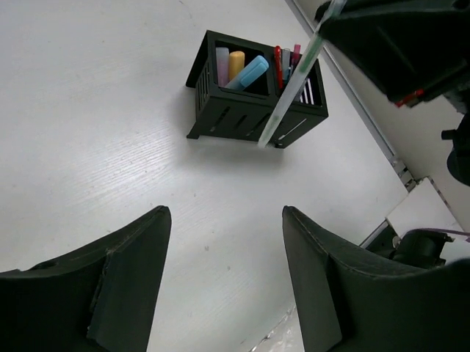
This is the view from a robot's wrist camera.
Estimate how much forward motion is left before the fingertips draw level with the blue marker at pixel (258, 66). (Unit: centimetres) 28.6 centimetres
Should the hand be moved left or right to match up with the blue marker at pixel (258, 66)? right
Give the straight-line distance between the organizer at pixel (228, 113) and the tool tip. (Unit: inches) 10.9 inches
